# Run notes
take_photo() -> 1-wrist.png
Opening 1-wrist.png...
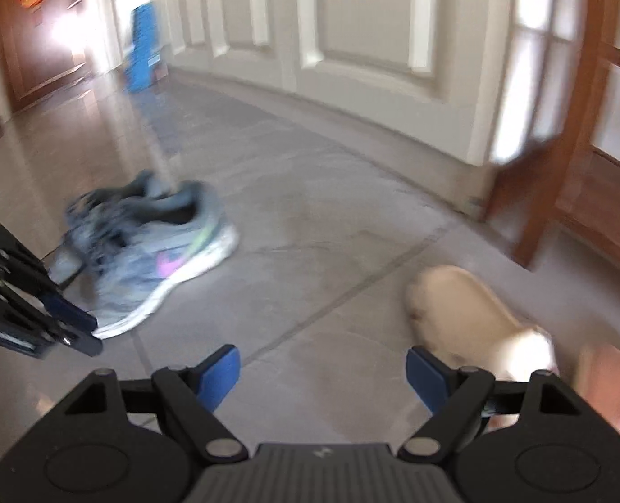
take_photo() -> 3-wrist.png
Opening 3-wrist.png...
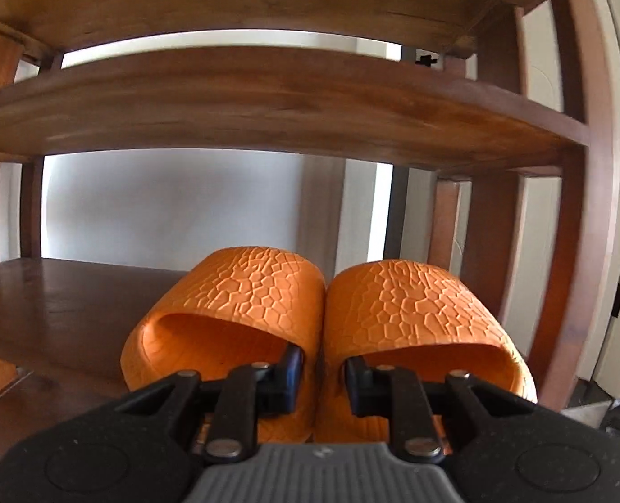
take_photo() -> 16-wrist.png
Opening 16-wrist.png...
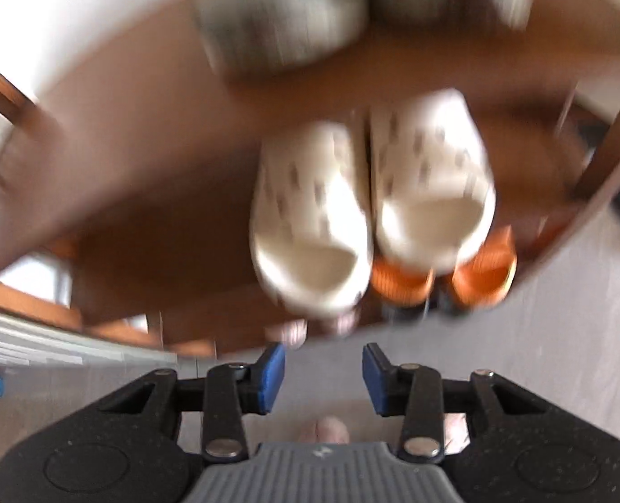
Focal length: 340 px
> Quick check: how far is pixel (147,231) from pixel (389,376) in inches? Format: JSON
{"estimate_in": 14.9}
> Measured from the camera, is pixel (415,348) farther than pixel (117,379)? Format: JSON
{"estimate": false}
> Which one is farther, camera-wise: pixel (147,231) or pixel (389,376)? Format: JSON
{"estimate": "pixel (147,231)"}
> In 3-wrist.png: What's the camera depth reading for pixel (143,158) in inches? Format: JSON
{"estimate_in": 20.7}
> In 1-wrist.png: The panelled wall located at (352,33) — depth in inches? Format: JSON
{"estimate_in": 16.8}
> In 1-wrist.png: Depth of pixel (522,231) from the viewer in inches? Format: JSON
{"estimate_in": 13.6}
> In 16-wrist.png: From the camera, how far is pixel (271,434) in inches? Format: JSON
{"estimate_in": 28.5}
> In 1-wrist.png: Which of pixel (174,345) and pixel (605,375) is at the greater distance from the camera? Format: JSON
{"estimate": "pixel (174,345)"}
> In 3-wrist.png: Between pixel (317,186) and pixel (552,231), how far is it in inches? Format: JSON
{"estimate_in": 31.0}
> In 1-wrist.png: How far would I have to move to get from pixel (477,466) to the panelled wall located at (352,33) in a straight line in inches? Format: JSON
{"estimate_in": 21.0}
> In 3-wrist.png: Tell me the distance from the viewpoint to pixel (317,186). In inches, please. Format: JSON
{"estimate_in": 21.2}
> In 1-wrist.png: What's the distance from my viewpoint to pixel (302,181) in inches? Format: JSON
{"estimate_in": 20.2}
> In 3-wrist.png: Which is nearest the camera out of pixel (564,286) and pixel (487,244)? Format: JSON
{"estimate": "pixel (564,286)"}
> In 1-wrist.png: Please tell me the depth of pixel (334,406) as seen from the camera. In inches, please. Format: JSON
{"estimate_in": 10.1}
